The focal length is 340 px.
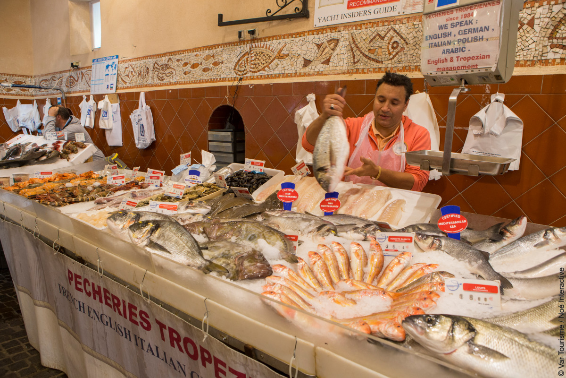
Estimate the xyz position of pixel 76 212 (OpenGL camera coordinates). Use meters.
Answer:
(-1.72, -0.20, -2.86)

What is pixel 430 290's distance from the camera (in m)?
1.34

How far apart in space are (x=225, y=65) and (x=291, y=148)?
1.79 m

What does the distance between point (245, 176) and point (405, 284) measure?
2350 mm

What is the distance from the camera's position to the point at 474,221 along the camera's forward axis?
2.18 meters

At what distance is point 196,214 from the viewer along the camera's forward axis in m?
2.49

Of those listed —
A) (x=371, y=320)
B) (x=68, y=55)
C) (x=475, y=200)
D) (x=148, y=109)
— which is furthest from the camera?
(x=68, y=55)

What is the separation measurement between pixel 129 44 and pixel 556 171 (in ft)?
24.0

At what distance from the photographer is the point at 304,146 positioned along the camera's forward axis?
3.22 metres

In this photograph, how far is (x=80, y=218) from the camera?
2574 millimetres

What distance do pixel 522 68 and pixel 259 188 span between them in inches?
105

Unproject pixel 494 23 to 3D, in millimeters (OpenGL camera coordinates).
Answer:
(1010, 787, -1636)

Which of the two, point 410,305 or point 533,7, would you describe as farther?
point 533,7

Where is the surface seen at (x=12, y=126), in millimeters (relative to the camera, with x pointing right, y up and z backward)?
(-7815, 1802, -9883)

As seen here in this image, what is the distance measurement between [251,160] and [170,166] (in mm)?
3248

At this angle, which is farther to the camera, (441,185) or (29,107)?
(29,107)

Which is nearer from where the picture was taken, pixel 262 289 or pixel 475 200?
pixel 262 289

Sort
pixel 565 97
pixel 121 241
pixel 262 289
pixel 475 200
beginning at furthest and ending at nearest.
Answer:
pixel 475 200 → pixel 565 97 → pixel 121 241 → pixel 262 289

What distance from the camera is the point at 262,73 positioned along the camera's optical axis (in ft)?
16.2

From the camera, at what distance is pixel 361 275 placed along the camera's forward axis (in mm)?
1590

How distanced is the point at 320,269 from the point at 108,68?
25.4 ft

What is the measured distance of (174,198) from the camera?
10.5 feet

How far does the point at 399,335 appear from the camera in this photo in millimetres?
1037
